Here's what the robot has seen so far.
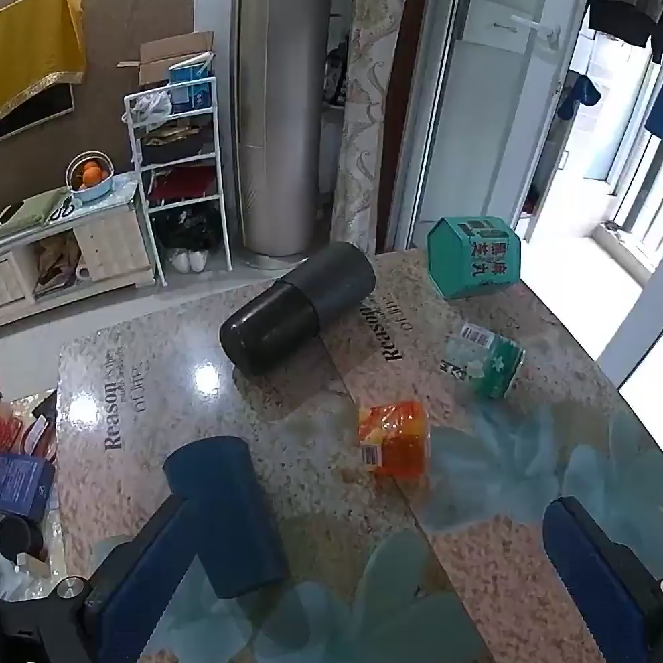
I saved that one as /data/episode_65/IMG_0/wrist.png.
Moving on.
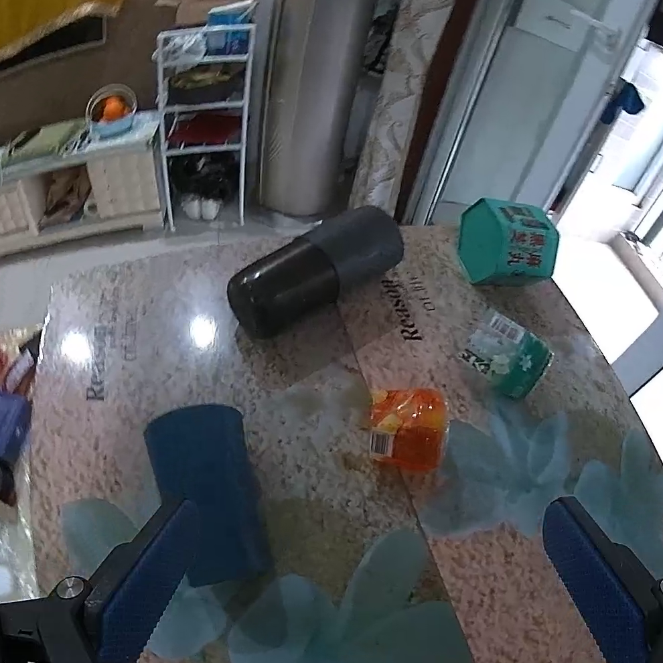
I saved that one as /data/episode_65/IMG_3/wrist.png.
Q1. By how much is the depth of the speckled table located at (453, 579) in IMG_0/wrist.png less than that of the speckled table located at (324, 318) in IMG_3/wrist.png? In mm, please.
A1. 93

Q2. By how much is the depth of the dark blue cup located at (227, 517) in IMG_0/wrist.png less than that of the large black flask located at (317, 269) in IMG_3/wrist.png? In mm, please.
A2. 88

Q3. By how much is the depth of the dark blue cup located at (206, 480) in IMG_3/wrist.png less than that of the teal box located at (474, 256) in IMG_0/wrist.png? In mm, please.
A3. 228

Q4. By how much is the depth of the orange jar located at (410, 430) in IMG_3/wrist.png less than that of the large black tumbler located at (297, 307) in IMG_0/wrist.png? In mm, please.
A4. 106

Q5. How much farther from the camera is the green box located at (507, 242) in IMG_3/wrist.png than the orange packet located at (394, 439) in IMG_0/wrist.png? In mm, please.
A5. 91

